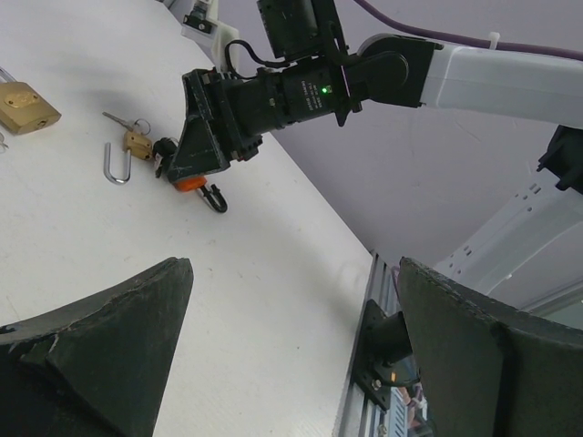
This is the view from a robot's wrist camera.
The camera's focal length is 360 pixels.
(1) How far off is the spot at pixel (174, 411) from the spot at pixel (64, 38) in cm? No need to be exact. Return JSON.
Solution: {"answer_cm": 44}
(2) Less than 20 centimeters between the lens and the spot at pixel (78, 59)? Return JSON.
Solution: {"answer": false}
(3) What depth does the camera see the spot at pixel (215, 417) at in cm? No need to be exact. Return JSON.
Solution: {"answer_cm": 28}
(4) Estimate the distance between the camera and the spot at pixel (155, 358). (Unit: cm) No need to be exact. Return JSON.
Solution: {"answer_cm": 11}
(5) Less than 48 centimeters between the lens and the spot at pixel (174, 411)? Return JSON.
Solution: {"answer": true}
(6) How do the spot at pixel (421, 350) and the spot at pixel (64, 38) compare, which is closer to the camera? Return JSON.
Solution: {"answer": "spot at pixel (421, 350)"}
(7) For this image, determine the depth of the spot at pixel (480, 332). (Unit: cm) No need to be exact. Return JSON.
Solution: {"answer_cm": 8}
